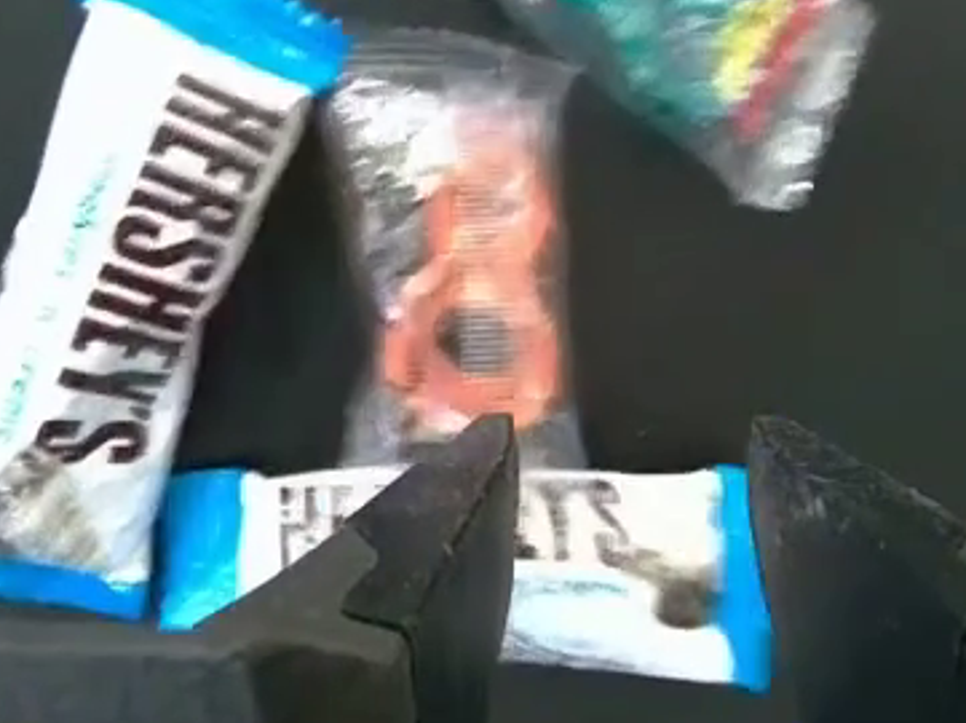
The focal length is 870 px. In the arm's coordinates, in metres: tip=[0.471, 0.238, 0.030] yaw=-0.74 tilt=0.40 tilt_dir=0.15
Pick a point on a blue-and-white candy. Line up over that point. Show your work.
Blue-and-white candy: pixel (654, 585)
Going straight down, the gripper lands at: (577, 422)
Error right in the picture ≈ 0.009 m
Error up in the picture ≈ -0.023 m
Picture right, in the arm's axes = (cos(yaw), sin(yaw)) = (cos(-0.74), sin(-0.74)) = (0.738, -0.674)
Picture up, in the arm's axes = (-sin(yaw), cos(yaw)) = (0.674, 0.738)
Move = error right · picture right + error up · picture up = 0.009 · (0.738, -0.674) + (-0.023) · (0.674, 0.738) = (-0.009, -0.023) m
Target = tip + move = (0.471, 0.238) + (-0.009, -0.023) = (0.462, 0.215) m
Distance to move = √((-0.009)² + (-0.023)²) = 0.025 m
Lined up to begin with (within 0.02 m)? 0.025 ≥ 0.02, so no
